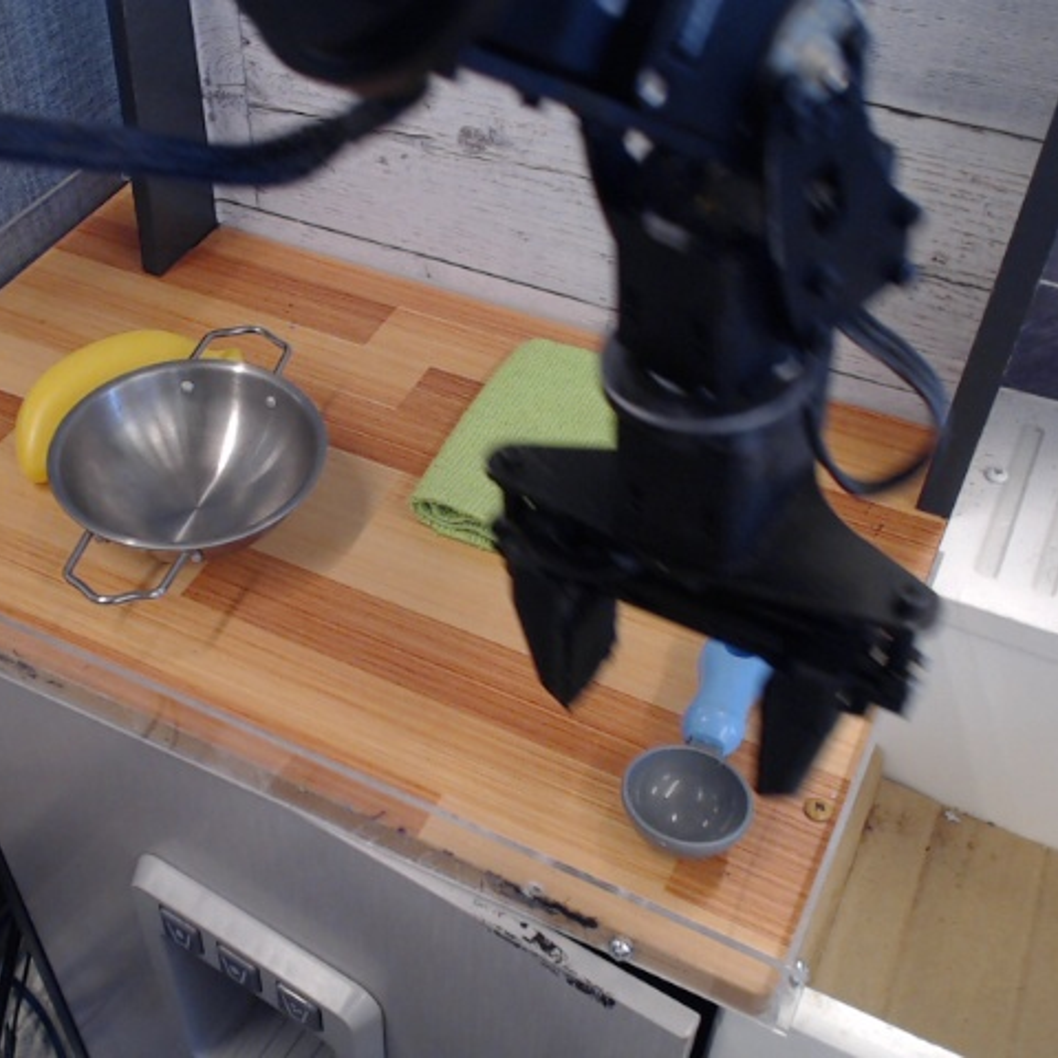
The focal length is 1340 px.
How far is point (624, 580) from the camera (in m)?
0.309
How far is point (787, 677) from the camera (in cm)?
28.0
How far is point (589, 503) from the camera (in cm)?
29.8
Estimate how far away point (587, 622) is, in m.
0.333
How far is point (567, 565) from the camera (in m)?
0.310
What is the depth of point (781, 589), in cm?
27.3
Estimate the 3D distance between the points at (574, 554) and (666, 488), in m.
0.045
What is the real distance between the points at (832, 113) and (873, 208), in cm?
2.9
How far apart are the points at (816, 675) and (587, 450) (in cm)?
7.3
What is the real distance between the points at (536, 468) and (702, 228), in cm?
9.0
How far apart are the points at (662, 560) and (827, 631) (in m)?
0.037
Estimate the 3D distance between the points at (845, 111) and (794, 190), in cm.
1.4
